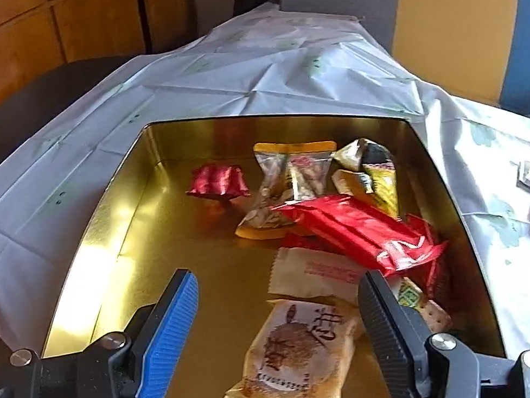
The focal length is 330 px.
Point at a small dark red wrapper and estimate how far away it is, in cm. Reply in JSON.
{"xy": [223, 182], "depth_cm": 29.4}
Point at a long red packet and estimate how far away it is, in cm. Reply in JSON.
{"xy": [385, 244], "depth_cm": 19.9}
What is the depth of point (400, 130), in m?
0.323
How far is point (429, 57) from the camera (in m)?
0.888
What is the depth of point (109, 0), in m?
0.854
